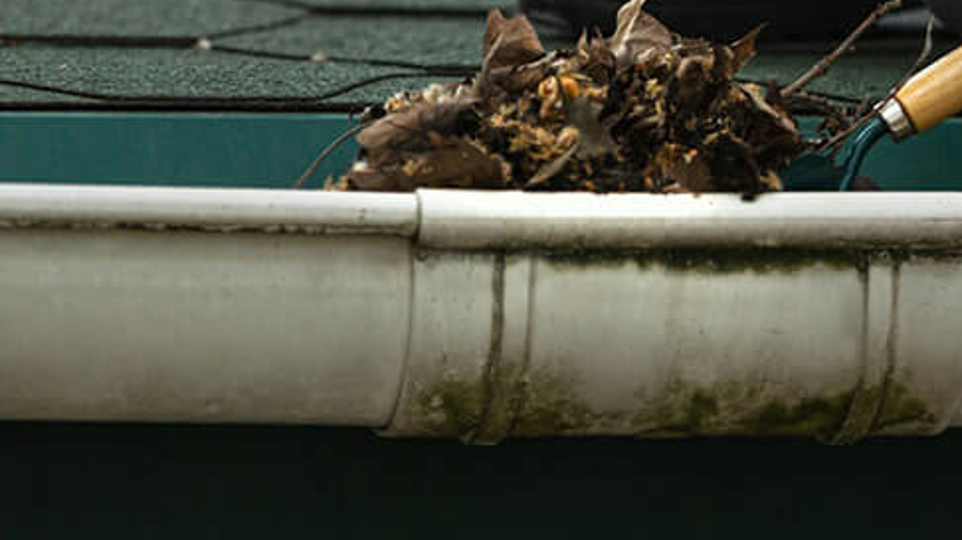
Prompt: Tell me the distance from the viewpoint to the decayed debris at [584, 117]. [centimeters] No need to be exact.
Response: 125 cm

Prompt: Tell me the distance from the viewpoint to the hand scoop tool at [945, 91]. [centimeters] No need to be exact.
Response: 132 cm

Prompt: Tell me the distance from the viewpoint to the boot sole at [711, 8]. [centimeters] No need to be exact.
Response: 173 cm

